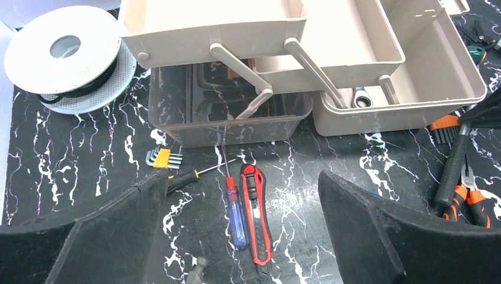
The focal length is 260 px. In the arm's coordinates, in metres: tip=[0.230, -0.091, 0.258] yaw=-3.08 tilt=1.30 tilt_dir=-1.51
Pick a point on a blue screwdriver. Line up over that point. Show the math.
Blue screwdriver: pixel (235, 211)
Going straight down, the gripper lands at: (248, 224)
Error right in the image: about -0.018 m
Error up in the image: about 0.017 m
Image right, in the arm's axes = (cos(yaw), sin(yaw)) = (cos(-3.08), sin(-3.08)) = (-0.998, -0.062)
Image up, in the arm's axes = (-sin(yaw), cos(yaw)) = (0.062, -0.998)
Move = error right * image right + error up * image up = -0.018 * (-0.998, -0.062) + 0.017 * (0.062, -0.998) = (0.019, -0.016) m
New position = tip + move = (0.230, -0.091) + (0.019, -0.016) = (0.249, -0.107) m
Length of the move = sqrt(0.019^2 + (-0.016)^2) = 0.025 m
Lined up before the move (within 0.02 m)? 0.025 >= 0.02, so no
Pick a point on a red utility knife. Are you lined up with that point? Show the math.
Red utility knife: pixel (253, 180)
Going straight down, the gripper lands at: (248, 224)
Error right in the image: about 0.008 m
Error up in the image: about 0.064 m
Image right, in the arm's axes = (cos(yaw), sin(yaw)) = (cos(-3.08), sin(-3.08)) = (-0.998, -0.062)
Image up, in the arm's axes = (-sin(yaw), cos(yaw)) = (0.062, -0.998)
Move = error right * image right + error up * image up = 0.008 * (-0.998, -0.062) + 0.064 * (0.062, -0.998) = (-0.004, -0.064) m
New position = tip + move = (0.230, -0.091) + (-0.004, -0.064) = (0.226, -0.155) m
Length of the move = sqrt((-0.004)^2 + (-0.064)^2) = 0.064 m
Lined up (within 0.02 m)? 0.064 >= 0.02, so no
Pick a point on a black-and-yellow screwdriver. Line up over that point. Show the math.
Black-and-yellow screwdriver: pixel (178, 180)
Going straight down, the gripper lands at: (248, 224)
Error right in the image: about -0.105 m
Error up in the image: about 0.064 m
Image right, in the arm's axes = (cos(yaw), sin(yaw)) = (cos(-3.08), sin(-3.08)) = (-0.998, -0.062)
Image up, in the arm's axes = (-sin(yaw), cos(yaw)) = (0.062, -0.998)
Move = error right * image right + error up * image up = -0.105 * (-0.998, -0.062) + 0.064 * (0.062, -0.998) = (0.109, -0.057) m
New position = tip + move = (0.230, -0.091) + (0.109, -0.057) = (0.339, -0.148) m
Length of the move = sqrt(0.109^2 + (-0.057)^2) = 0.123 m
Lined up before the move (within 0.02 m)? 0.123 >= 0.02, so no
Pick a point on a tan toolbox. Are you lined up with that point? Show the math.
Tan toolbox: pixel (439, 85)
Going straight down, the gripper lands at: (248, 224)
Error right in the image: about 0.298 m
Error up in the image: about 0.197 m
Image right, in the arm's axes = (cos(yaw), sin(yaw)) = (cos(-3.08), sin(-3.08)) = (-0.998, -0.062)
Image up, in the arm's axes = (-sin(yaw), cos(yaw)) = (0.062, -0.998)
Move = error right * image right + error up * image up = 0.298 * (-0.998, -0.062) + 0.197 * (0.062, -0.998) = (-0.285, -0.215) m
New position = tip + move = (0.230, -0.091) + (-0.285, -0.215) = (-0.055, -0.306) m
Length of the move = sqrt((-0.285)^2 + (-0.215)^2) = 0.357 m
Lined up (within 0.02 m)? 0.357 >= 0.02, so no
